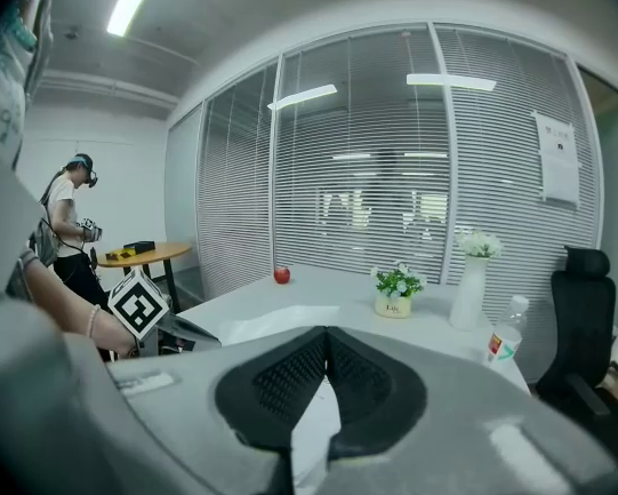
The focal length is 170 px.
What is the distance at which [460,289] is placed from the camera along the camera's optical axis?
42.0 centimetres

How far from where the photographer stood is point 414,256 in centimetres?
82.9

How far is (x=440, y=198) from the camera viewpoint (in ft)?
2.34

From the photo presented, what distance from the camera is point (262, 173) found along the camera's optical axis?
49.40 inches

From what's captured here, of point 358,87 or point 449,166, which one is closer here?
point 449,166

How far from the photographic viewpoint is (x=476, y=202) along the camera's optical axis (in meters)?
0.61

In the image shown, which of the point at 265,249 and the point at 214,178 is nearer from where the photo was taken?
the point at 265,249

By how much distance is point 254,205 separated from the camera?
4.395ft

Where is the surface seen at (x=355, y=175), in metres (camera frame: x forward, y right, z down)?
(0.915, 0.264, -0.414)

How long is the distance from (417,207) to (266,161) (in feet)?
3.57

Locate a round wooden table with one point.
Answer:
(145, 257)

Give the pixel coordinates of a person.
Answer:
(70, 233)

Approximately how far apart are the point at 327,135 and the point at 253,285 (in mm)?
972

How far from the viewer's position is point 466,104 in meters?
0.52

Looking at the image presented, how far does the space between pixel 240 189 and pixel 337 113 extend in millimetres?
967

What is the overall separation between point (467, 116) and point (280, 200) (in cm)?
127.4

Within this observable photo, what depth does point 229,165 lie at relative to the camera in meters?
1.44

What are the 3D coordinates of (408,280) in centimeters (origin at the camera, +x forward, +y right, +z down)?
(49.2, 31.4, 10.9)
